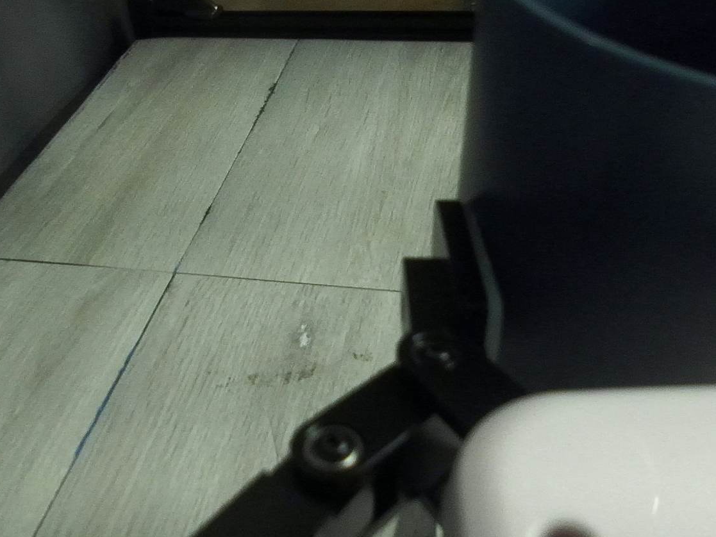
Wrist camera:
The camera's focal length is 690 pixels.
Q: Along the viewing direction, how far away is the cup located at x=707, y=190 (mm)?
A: About 92 millimeters.
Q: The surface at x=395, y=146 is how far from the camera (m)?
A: About 0.501 meters.
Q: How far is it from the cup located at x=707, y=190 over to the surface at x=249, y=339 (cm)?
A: Best guess: 31.7 centimeters.
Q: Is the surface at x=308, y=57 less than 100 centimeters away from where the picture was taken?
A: yes
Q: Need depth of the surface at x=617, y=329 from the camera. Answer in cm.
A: Roughly 11.5 centimeters from the viewpoint.
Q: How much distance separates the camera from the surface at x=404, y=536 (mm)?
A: That's 302 millimeters.
